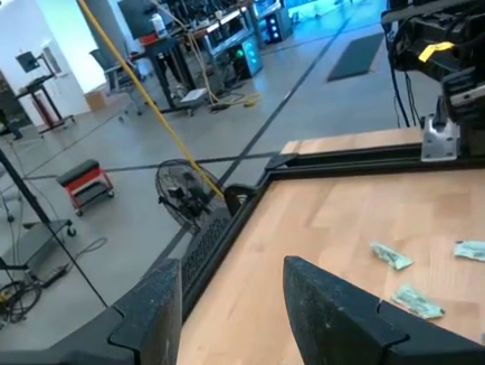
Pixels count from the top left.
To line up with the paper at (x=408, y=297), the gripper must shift right.
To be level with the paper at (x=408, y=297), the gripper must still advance 27.0 centimetres.
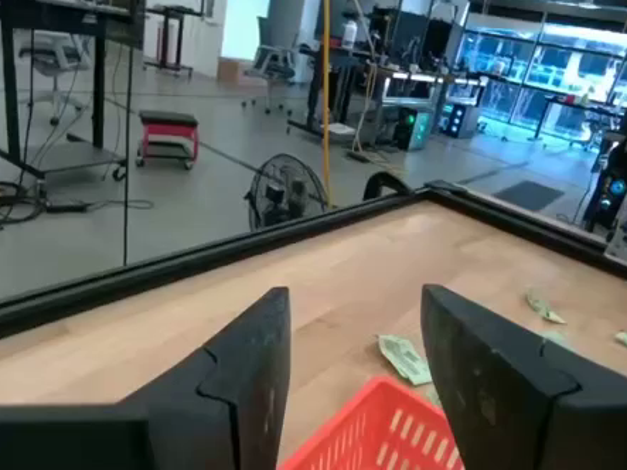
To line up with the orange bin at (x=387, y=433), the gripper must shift right.
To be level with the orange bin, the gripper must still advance 10.7 centimetres.
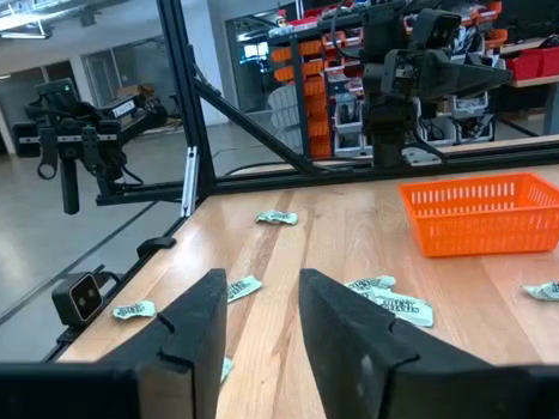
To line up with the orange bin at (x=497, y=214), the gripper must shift right.
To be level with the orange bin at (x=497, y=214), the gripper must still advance 26.9 centimetres.
